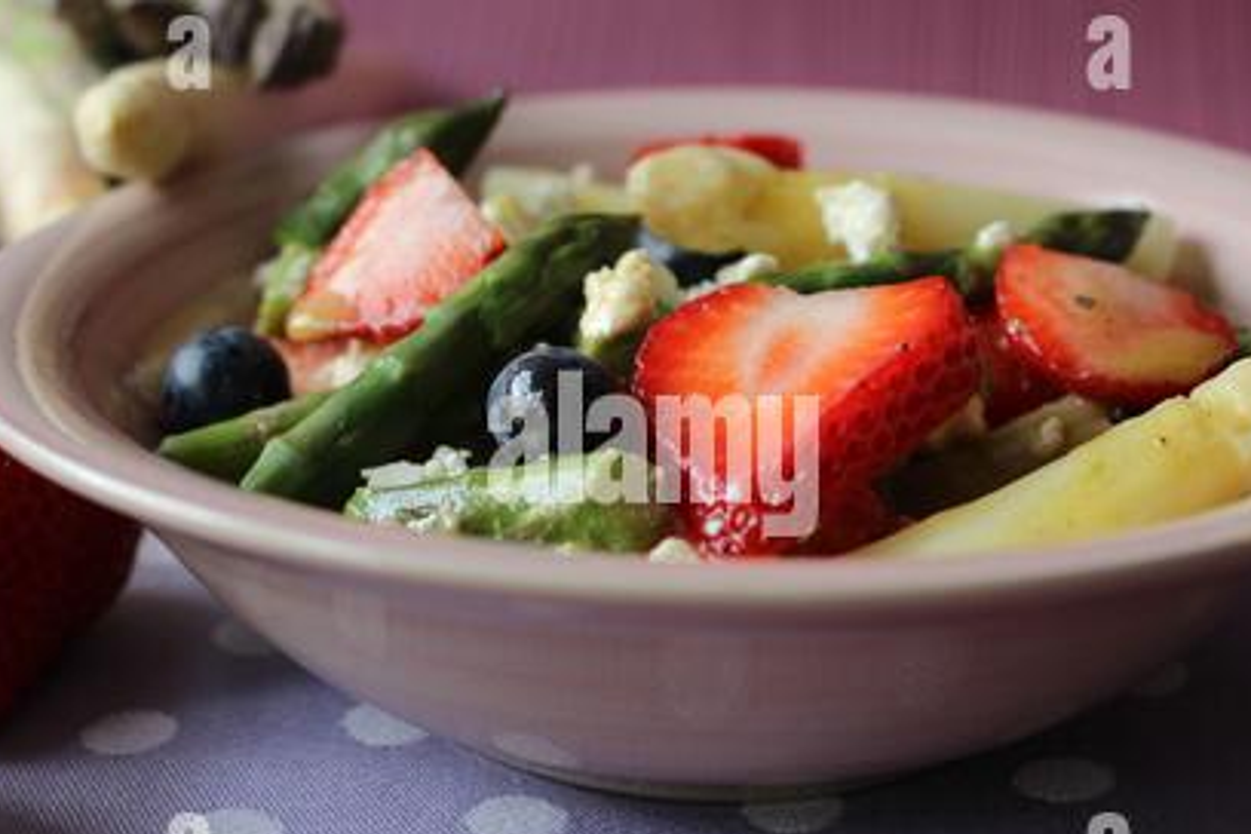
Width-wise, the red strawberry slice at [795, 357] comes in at 1 in.
